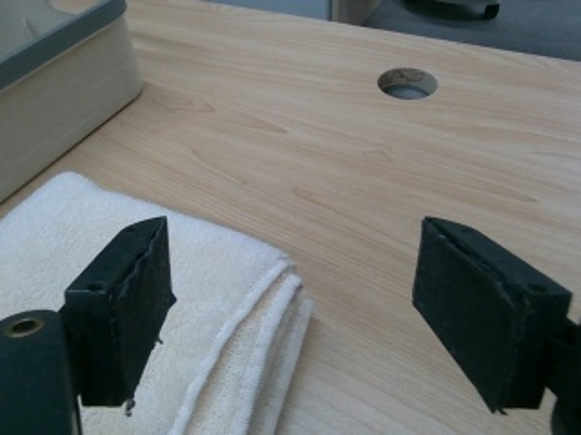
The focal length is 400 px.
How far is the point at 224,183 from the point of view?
27.9 cm

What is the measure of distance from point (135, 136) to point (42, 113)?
70mm

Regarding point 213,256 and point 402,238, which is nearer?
point 213,256

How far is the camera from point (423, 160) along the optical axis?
287mm

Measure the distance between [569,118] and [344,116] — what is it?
16.4 centimetres

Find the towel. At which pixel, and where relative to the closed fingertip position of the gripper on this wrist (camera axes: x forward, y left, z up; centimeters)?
[11, 272], offset (5.4, 12.5, -1.9)

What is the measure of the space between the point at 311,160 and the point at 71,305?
24.2cm

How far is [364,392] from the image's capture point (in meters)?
0.187

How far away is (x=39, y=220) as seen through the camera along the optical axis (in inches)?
7.22

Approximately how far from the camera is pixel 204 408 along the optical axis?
0.145 metres

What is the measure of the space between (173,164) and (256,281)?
163 mm

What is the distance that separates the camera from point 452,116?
31.6 cm

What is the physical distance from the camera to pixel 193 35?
1.422 ft

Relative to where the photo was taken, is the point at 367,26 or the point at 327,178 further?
the point at 367,26

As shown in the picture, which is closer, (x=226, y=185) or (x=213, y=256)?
(x=213, y=256)

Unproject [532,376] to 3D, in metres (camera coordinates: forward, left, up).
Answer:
(0.069, -0.040, -0.027)

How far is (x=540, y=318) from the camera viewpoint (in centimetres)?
6.6

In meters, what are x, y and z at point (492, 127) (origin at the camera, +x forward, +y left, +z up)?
(0.306, -0.150, 0.067)
